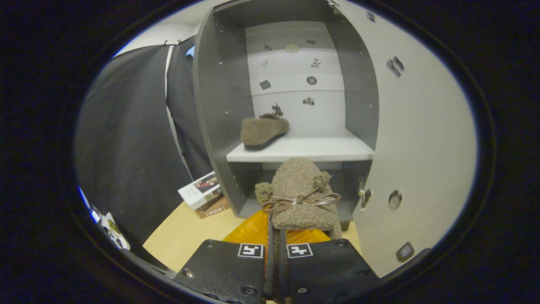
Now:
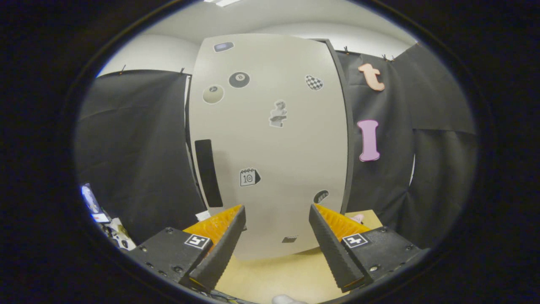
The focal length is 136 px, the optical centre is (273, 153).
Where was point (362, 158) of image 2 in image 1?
hidden
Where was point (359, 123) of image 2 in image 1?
hidden
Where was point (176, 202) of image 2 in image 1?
[161, 181]
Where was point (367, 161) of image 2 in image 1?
hidden
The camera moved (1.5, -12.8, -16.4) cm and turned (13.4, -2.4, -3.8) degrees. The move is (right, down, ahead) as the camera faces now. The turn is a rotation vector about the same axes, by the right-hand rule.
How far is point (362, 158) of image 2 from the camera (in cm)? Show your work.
In image 1: hidden, so can't triangulate
Estimated depth ≈ 78.4 cm
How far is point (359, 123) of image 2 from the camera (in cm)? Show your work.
In image 1: hidden, so can't triangulate
Estimated depth ≈ 75.6 cm
